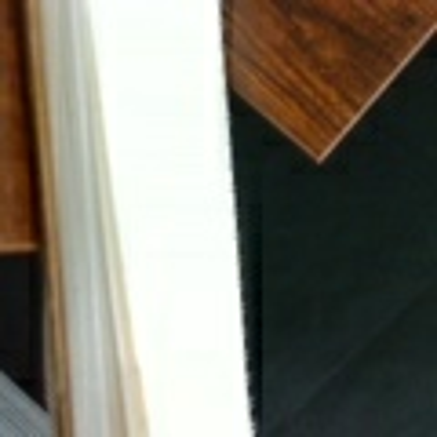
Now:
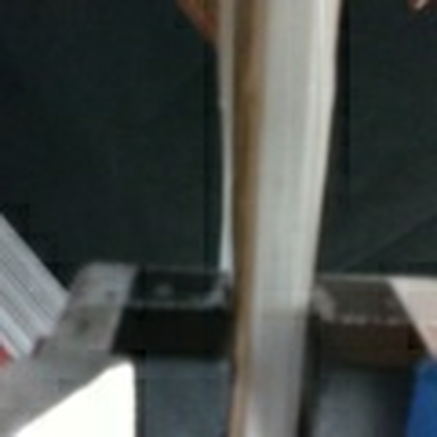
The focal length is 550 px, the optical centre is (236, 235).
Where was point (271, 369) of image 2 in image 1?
out of view
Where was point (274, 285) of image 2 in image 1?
out of view
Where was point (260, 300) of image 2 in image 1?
out of view
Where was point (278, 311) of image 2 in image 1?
out of view
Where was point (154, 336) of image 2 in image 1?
out of view
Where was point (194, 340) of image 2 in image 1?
out of view
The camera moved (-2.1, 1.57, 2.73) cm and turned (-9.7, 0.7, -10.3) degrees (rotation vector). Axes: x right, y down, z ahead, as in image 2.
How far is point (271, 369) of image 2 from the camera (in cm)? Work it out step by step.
In image 1: out of view, so can't triangulate
Depth by eye ≈ 6.6 cm
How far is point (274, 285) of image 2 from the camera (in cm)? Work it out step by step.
In image 1: out of view, so can't triangulate
Depth by eye ≈ 6.2 cm
